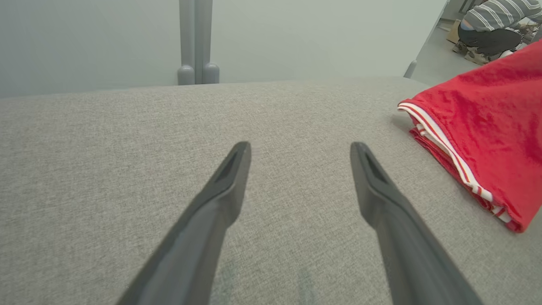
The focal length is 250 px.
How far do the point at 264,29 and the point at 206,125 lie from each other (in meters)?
0.484

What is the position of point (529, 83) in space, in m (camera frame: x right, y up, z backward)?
(0.299, 0.078, -0.250)

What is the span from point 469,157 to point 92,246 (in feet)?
1.122

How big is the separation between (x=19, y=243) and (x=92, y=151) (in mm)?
76

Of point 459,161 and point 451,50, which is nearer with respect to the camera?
point 459,161

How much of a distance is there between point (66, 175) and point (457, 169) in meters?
0.346

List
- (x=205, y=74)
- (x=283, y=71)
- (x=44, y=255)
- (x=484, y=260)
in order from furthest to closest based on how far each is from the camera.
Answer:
1. (x=283, y=71)
2. (x=205, y=74)
3. (x=484, y=260)
4. (x=44, y=255)

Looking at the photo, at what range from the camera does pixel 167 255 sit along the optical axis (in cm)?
6.6

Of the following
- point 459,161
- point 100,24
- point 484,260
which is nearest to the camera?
point 484,260

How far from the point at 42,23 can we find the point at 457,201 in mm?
657

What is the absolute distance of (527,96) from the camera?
248mm

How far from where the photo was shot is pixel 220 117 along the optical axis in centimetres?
26.2

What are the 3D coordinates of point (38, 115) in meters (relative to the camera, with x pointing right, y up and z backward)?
(-0.204, 0.033, -0.226)

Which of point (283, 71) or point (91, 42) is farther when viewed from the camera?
point (283, 71)

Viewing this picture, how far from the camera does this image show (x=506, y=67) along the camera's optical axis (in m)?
0.261

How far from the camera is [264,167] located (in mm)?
215

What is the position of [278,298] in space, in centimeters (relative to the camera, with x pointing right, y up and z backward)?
(0.4, -8.2, -14.5)

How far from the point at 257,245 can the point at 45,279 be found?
110mm

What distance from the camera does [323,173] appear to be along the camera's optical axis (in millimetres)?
221

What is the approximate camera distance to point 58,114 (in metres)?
0.230

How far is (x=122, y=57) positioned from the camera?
1.704 ft

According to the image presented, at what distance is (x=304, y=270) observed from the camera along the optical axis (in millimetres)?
158

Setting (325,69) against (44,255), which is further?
(325,69)
